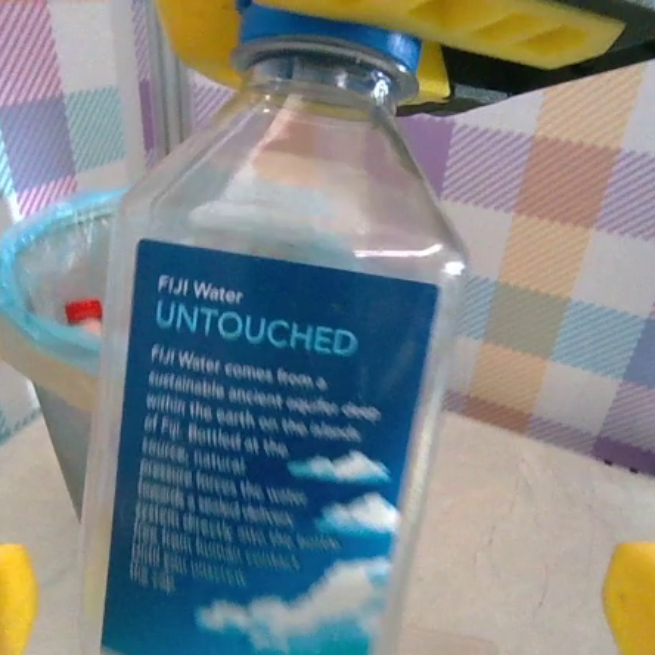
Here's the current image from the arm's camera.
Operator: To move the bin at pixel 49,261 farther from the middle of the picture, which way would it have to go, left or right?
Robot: Left.
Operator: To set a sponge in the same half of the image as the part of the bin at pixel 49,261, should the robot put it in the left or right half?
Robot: Left.
